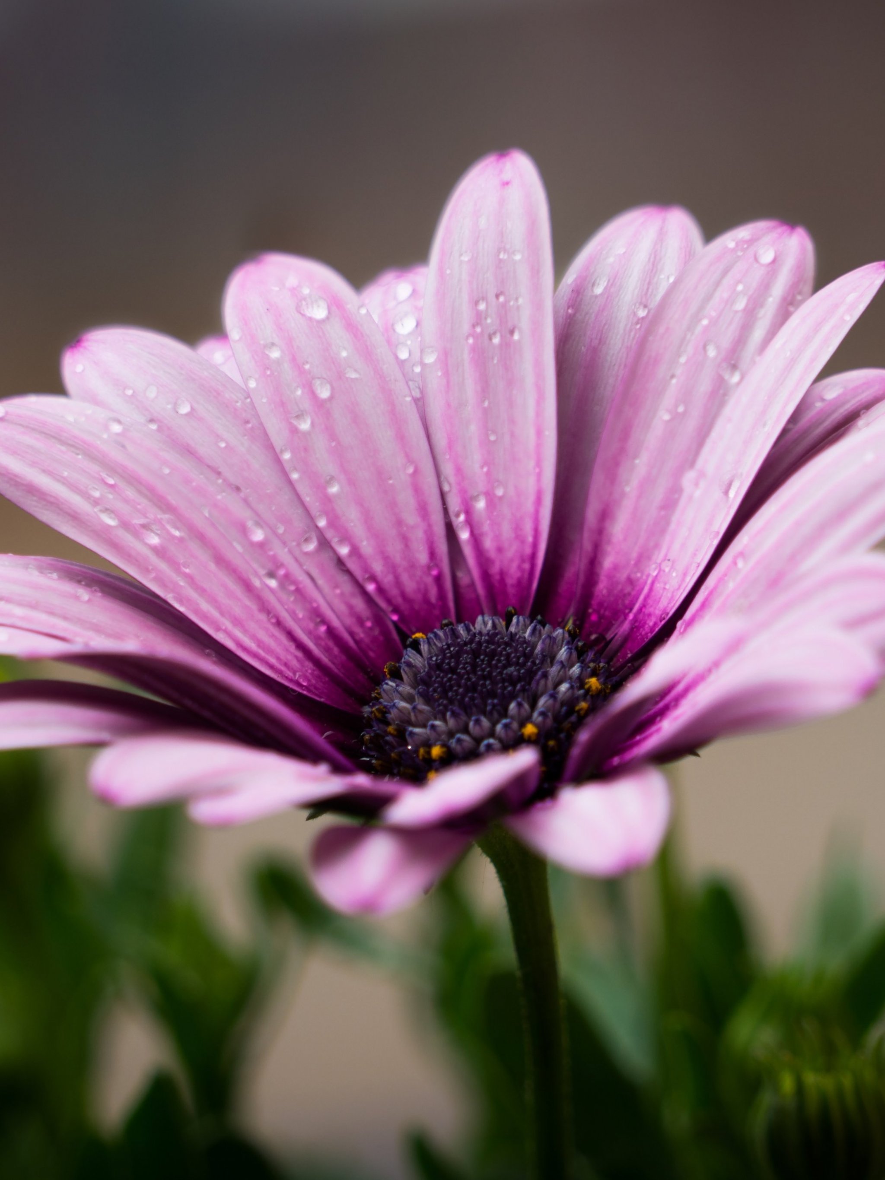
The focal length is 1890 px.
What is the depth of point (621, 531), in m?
0.11
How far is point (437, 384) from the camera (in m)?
0.11
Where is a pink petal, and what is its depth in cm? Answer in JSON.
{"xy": [492, 375], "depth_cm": 10.8}
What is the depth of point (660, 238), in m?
0.11
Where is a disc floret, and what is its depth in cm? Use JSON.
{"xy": [485, 694], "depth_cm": 11.0}
